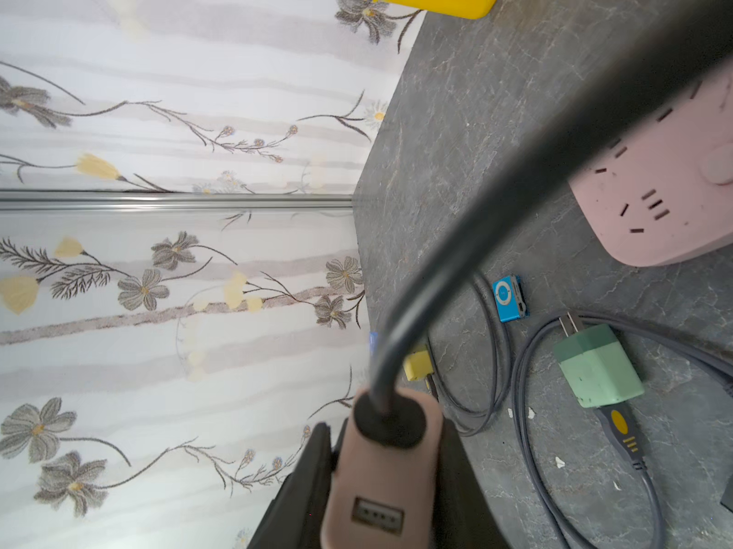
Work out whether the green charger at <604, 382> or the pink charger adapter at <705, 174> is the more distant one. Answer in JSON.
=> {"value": "green charger"}
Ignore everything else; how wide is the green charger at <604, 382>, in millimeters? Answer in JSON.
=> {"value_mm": 42}
